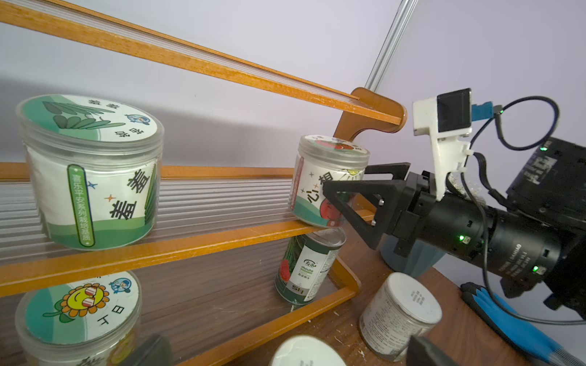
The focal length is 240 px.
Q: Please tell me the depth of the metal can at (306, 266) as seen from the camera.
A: Roughly 33.9 centimeters.
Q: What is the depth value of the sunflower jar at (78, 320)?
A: Roughly 18.1 centimeters.
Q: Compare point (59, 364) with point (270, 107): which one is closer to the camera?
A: Point (59, 364).
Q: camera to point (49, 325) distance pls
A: Roughly 17.2 centimeters.
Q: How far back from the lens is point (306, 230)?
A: Roughly 29.9 centimeters.
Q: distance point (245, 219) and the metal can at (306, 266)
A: Roughly 11.9 centimeters.
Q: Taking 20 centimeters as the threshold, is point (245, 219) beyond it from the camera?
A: Yes.
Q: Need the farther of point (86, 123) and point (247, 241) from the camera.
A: Point (247, 241).
